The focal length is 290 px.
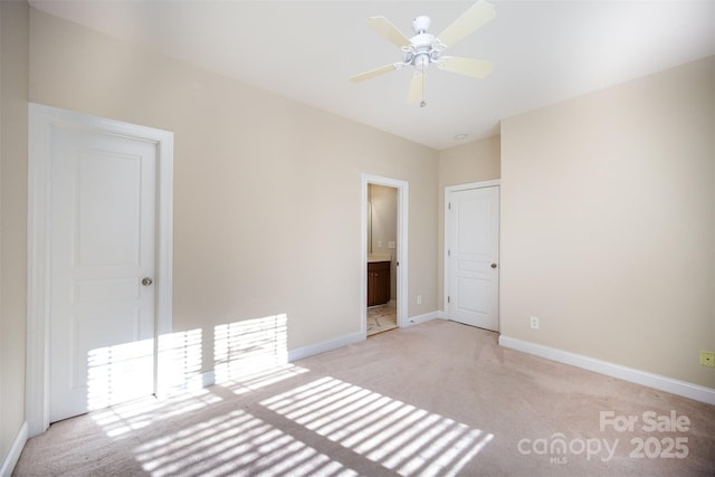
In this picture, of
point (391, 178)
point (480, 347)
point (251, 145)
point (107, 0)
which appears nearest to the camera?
point (107, 0)

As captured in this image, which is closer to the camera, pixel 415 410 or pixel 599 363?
pixel 415 410

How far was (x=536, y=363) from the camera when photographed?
3.02 meters

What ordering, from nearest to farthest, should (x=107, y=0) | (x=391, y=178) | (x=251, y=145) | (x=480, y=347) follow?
1. (x=107, y=0)
2. (x=251, y=145)
3. (x=480, y=347)
4. (x=391, y=178)

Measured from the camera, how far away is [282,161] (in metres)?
2.97

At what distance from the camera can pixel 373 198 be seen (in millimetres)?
6094

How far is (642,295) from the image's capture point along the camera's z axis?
8.53 feet

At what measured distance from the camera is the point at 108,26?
2002 millimetres

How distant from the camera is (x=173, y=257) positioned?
7.73 feet

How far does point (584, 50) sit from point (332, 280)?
3047 mm

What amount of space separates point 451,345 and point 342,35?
3328 mm

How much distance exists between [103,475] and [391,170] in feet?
12.5

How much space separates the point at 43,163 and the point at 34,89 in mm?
466

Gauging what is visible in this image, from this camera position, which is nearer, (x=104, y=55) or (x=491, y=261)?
(x=104, y=55)

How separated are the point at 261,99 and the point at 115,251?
1.82 meters

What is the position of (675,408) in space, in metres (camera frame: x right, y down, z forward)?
(2.42, 1.29, 2.21)

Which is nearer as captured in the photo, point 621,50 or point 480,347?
point 621,50

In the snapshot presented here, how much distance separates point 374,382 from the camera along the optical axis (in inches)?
102

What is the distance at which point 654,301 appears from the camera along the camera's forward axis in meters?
2.55

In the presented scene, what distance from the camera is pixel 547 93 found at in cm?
288

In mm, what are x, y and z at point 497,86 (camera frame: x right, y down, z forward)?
(1320, -1431, 2738)

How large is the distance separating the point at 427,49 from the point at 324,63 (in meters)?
1.05

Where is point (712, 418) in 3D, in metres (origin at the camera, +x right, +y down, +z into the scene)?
(2.54, 1.29, 2.09)
